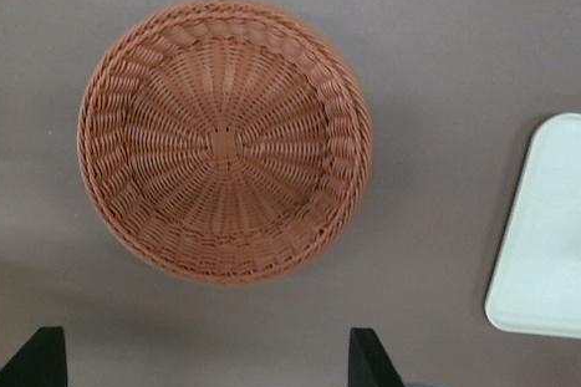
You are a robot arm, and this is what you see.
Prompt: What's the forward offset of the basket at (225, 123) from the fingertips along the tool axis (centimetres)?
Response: 36.6 centimetres

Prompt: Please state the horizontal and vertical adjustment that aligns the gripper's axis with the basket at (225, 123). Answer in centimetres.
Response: left: 0.9 centimetres, up: 5.3 centimetres

